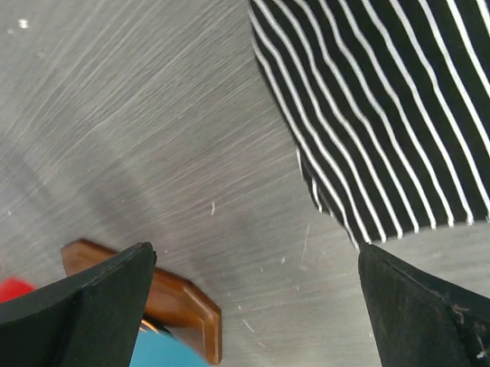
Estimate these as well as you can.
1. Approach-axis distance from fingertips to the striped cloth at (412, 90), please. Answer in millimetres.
approx. 70 millimetres
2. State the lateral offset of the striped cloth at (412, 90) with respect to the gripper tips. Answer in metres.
0.076 metres right
